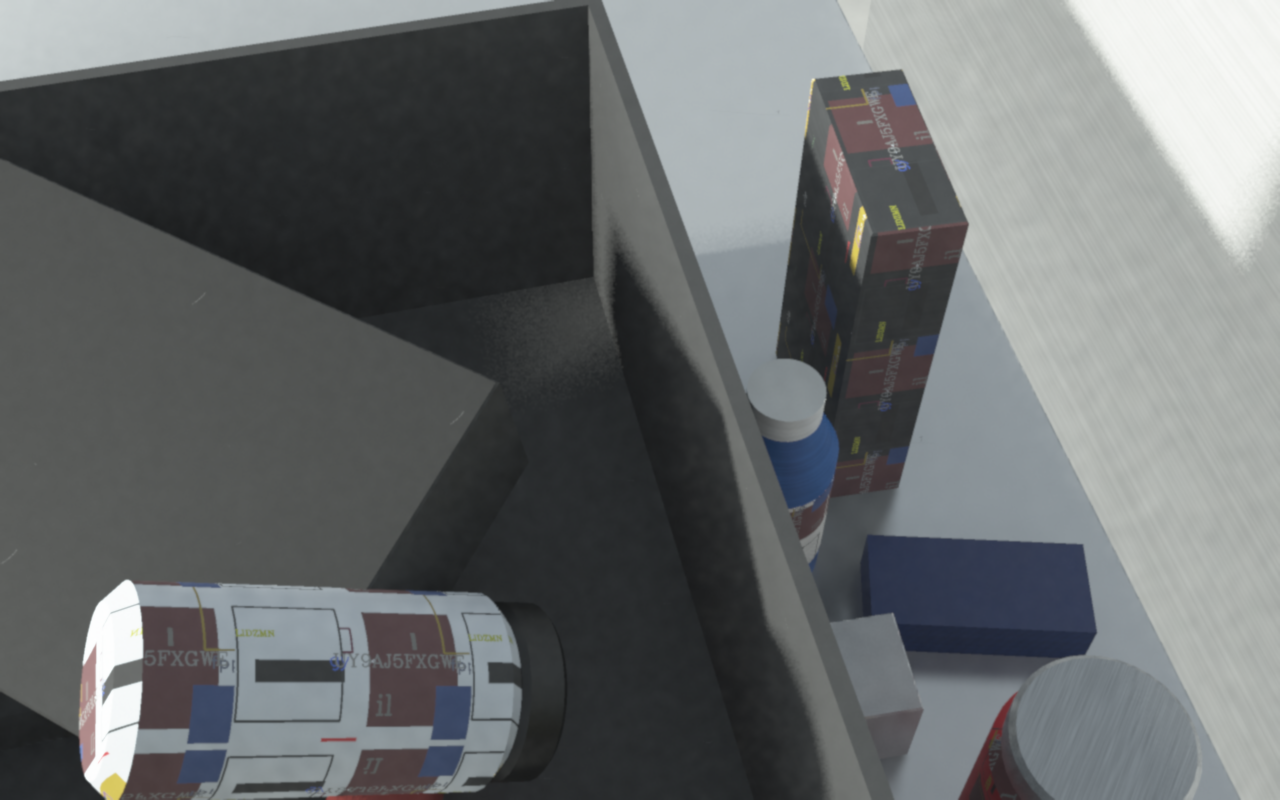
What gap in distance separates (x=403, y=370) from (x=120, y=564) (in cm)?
10.5

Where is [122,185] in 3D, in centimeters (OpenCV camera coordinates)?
(-21.8, -9.1, 62.8)

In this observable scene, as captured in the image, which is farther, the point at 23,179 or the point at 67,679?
the point at 23,179

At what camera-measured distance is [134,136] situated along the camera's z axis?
609mm

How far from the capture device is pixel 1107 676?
1.550ft

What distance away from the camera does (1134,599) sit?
64.1 centimetres

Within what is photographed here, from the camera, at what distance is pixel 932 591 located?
61.5 cm

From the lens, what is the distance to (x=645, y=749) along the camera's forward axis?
593 mm

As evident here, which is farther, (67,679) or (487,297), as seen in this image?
(487,297)

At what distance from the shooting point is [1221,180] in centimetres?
87.6

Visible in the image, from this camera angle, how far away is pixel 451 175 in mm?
669

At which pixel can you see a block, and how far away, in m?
[981,595], 0.615 m

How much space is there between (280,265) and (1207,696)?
68.7 cm

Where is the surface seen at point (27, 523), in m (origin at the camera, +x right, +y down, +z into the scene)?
(-0.192, 0.039, 0.466)

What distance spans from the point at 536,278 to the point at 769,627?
29.3 centimetres

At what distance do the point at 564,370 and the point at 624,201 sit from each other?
11.9cm

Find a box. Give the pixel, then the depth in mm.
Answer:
[869,268], 547 mm

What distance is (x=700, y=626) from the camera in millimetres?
627

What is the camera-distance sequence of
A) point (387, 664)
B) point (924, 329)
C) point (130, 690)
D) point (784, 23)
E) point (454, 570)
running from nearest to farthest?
point (130, 690)
point (387, 664)
point (454, 570)
point (924, 329)
point (784, 23)
